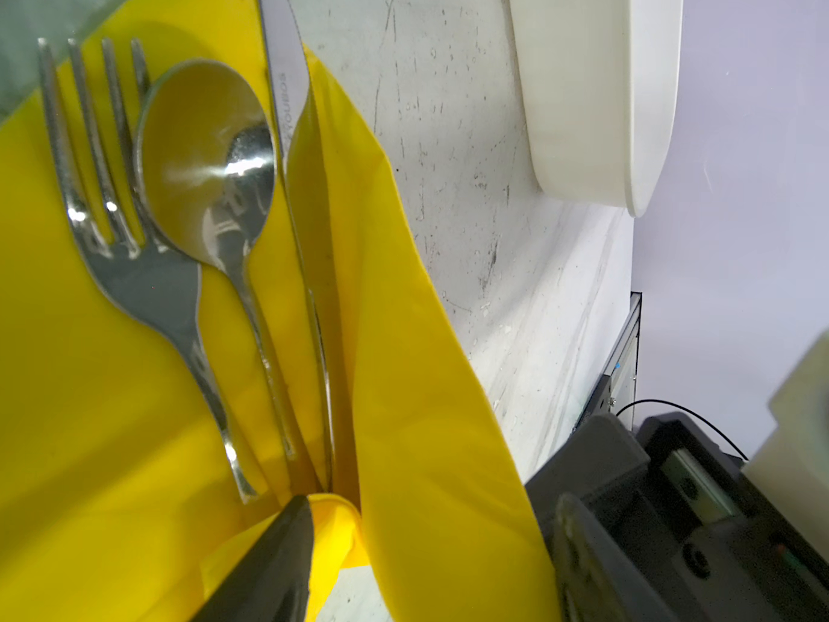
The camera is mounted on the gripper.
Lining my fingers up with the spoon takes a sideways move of 2.1 in to the left.
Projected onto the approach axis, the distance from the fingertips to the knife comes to 2.9 in.
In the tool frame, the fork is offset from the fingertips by 2.7 in to the left, 1.8 in up and 1.1 in forward.
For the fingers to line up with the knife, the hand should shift 1.6 in to the left.
